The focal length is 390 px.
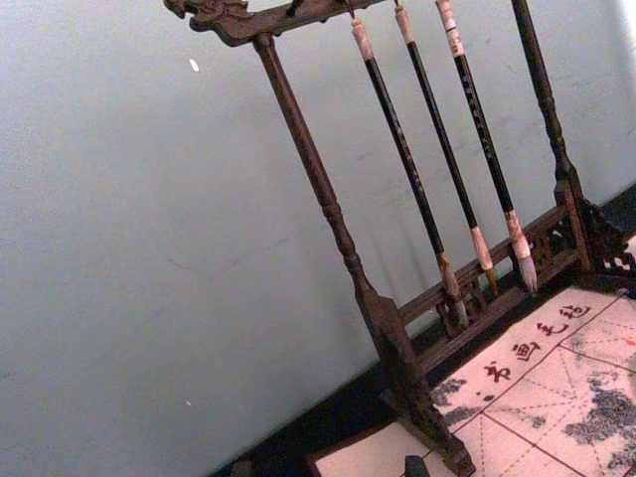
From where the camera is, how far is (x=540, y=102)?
336mm

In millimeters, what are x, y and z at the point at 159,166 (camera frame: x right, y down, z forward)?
(-138, -57, 337)

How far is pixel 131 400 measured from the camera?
359mm

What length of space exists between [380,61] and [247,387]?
357mm

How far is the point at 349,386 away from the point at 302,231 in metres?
0.164

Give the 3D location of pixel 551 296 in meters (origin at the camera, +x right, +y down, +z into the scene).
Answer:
(0.223, 0.062, 0.374)

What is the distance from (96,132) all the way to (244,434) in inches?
12.63

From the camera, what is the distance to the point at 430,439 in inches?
11.29

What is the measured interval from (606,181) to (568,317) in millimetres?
299

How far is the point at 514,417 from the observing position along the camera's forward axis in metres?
0.287

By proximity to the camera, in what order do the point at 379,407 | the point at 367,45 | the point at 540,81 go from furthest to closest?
1. the point at 379,407
2. the point at 540,81
3. the point at 367,45

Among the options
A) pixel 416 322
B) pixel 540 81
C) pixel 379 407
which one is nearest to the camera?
pixel 540 81

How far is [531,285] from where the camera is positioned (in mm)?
326

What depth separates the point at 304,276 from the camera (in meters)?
0.399

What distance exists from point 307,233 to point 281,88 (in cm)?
17.0

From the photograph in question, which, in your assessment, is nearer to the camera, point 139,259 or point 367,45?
point 367,45

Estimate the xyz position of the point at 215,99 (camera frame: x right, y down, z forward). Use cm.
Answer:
(-9.2, -11.7, 34.5)

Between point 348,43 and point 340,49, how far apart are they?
1.1cm

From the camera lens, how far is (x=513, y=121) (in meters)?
0.469

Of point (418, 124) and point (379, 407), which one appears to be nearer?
point (379, 407)

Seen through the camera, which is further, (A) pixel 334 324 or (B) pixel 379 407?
(A) pixel 334 324

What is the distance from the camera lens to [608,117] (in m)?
0.525

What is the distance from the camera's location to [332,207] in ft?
0.889
